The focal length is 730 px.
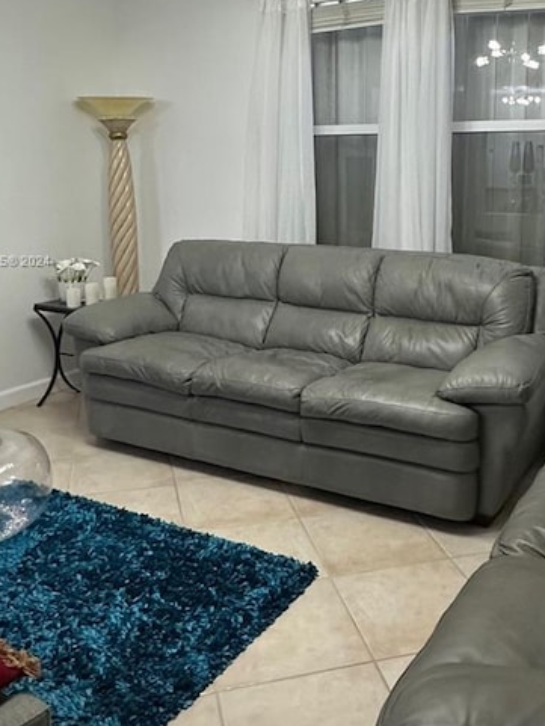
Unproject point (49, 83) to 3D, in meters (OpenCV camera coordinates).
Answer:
(-1.34, -1.67, 4.33)

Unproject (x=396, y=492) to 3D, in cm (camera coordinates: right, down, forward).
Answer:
(49, 50, 295)

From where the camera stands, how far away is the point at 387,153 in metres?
3.67

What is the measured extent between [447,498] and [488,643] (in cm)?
148

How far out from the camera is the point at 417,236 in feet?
12.0

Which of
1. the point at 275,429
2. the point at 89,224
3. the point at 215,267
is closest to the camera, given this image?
the point at 275,429

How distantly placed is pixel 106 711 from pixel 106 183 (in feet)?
11.5

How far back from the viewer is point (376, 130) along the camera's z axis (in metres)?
3.87

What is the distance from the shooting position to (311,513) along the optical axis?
3.09 metres

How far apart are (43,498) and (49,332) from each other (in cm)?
181

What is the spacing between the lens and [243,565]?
8.80 feet

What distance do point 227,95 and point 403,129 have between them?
124 cm

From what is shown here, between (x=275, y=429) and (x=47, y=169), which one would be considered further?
(x=47, y=169)

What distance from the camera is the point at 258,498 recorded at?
3241 mm

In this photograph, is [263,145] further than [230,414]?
Yes

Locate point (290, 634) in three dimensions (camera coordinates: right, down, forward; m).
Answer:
(0.06, 0.80, 2.34)

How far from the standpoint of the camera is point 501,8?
3.29 m

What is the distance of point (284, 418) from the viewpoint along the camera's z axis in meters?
3.16

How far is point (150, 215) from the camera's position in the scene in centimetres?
477

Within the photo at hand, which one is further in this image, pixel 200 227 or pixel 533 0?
pixel 200 227

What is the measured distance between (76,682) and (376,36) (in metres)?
3.23

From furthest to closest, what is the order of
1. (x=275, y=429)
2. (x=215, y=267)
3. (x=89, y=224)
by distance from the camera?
1. (x=89, y=224)
2. (x=215, y=267)
3. (x=275, y=429)

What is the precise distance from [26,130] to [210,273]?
1410mm
